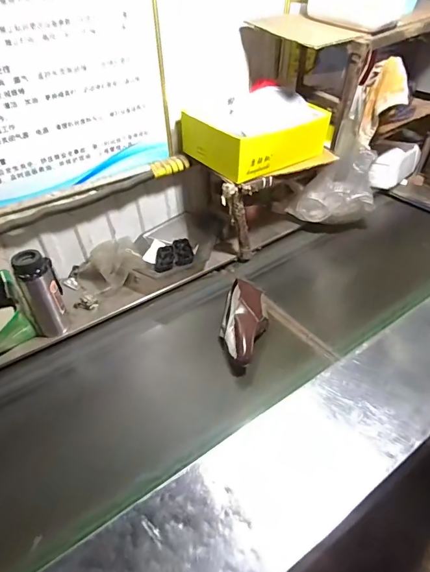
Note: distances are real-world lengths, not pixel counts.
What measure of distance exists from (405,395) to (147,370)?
606 millimetres

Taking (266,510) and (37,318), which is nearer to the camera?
(266,510)

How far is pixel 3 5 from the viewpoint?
74.7 cm

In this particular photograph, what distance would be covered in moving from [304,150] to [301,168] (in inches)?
2.21

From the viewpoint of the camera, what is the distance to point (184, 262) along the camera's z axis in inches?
47.93

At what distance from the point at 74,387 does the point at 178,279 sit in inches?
16.44

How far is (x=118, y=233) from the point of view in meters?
1.25

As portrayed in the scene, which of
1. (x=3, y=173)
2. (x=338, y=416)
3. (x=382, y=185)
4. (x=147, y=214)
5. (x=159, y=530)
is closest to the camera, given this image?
(x=159, y=530)

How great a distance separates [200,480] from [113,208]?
81.0 centimetres

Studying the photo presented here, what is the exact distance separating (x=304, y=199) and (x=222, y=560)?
1010 mm

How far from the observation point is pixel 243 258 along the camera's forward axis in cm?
124.3

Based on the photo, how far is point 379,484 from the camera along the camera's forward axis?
68.8 cm

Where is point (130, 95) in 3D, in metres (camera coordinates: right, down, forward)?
(-0.217, -0.488, 1.000)

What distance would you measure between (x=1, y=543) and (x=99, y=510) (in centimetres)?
27.4

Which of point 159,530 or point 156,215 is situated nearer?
point 159,530

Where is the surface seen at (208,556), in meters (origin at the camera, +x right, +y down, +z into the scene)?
(-0.010, 0.426, 0.615)

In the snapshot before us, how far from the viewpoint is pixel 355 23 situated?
103.7 centimetres

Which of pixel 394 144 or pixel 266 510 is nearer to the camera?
pixel 266 510

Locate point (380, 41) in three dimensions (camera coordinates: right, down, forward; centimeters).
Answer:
(41.6, -61.5, 97.9)

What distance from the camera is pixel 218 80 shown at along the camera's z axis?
3.691ft

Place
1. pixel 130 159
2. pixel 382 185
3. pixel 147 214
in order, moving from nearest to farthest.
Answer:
pixel 130 159 < pixel 147 214 < pixel 382 185

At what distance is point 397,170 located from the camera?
1425 mm

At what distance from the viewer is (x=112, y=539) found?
62.5cm
